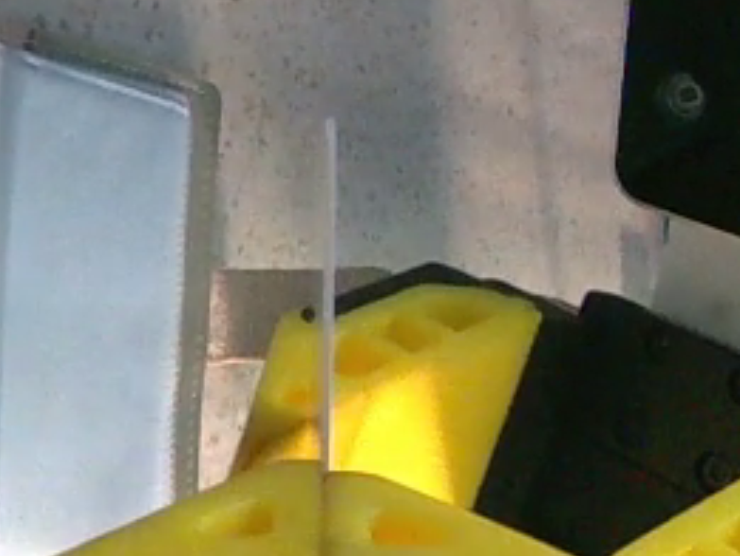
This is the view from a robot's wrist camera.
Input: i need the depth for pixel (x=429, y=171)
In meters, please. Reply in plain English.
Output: The range from the camera to pixel (x=429, y=171) is 0.362 meters.
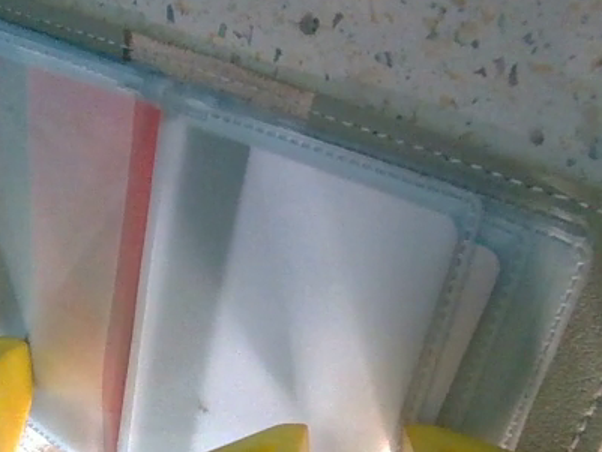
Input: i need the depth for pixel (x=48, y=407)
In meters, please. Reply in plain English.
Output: The range from the camera to pixel (x=48, y=407) is 0.152 meters.
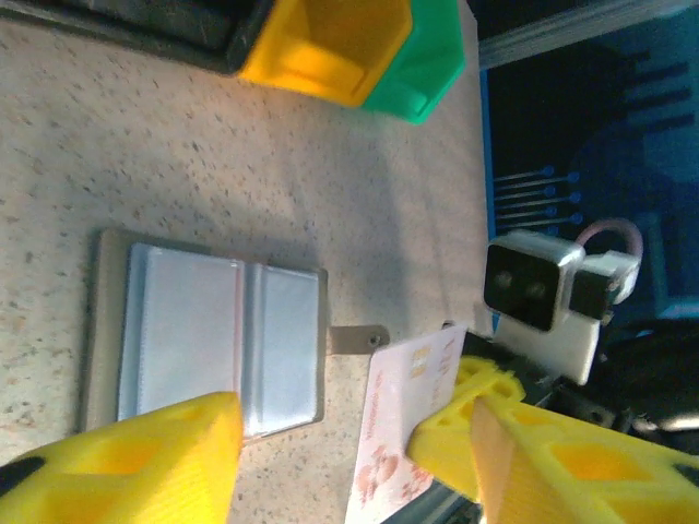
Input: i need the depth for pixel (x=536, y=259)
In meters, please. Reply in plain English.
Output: The range from the camera to pixel (x=536, y=259) is 0.205 meters.
